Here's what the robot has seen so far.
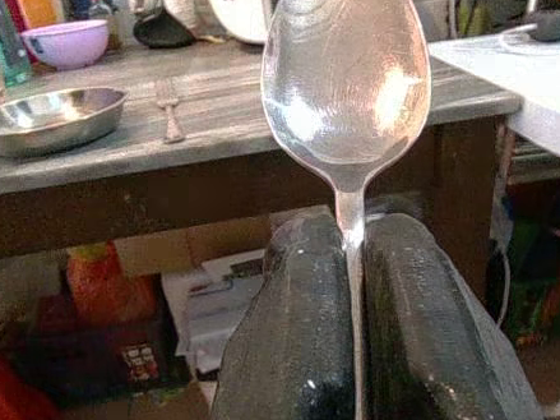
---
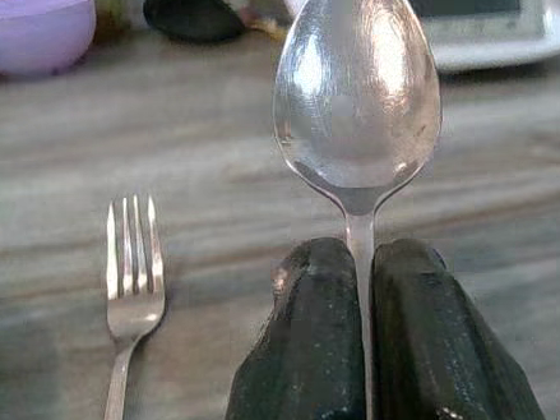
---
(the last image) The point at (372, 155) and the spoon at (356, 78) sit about 0.7 in from each other.
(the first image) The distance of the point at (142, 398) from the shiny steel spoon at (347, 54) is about 46.4 in.
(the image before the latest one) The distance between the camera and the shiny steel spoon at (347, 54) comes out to 4.7 in.
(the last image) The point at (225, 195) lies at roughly 10.4 in from the camera.
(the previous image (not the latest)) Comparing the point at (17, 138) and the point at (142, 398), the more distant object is the point at (142, 398).
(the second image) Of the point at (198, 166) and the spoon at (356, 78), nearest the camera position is the spoon at (356, 78).
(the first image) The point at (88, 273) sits 42.2 in from the camera.
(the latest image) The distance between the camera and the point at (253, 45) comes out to 19.2 in.
